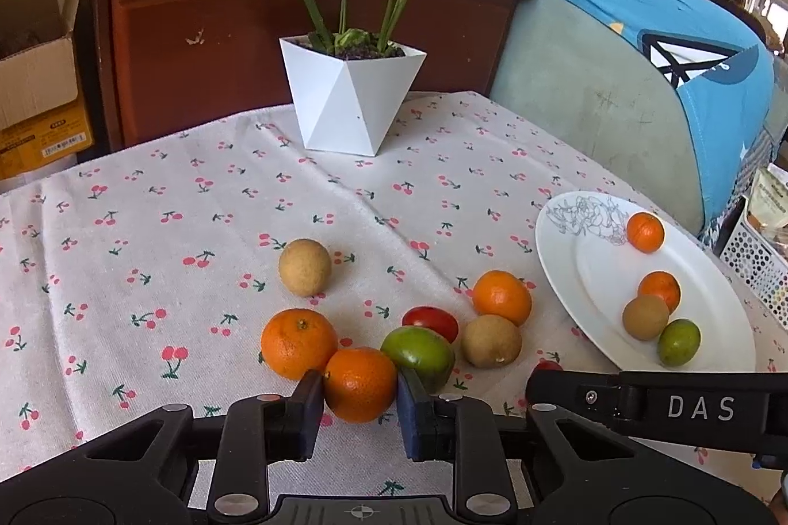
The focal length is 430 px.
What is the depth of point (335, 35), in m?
0.316
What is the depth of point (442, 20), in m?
0.393
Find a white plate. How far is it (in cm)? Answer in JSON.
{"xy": [591, 264], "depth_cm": 27.0}
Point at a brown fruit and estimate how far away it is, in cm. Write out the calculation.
Location: (492, 341)
Endpoints: (491, 314), (491, 368)
Span in the image = 368 - 314 = 54 px
Physical span ≈ 2.5 cm
Distance = focal length · physical span / span in the image = 430 · 2.5 / 54 = 19.9 cm
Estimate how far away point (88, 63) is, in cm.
34.8
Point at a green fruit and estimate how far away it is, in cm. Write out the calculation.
Location: (418, 349)
Endpoints: (394, 330), (448, 376)
Span in the image = √((448 - 394)² + (376 - 330)²) = 71 px
Physical span ≈ 3.0 cm
Distance = focal length · physical span / span in the image = 430 · 3.0 / 71 = 18.2 cm
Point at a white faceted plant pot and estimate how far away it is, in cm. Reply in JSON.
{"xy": [348, 103], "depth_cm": 29.2}
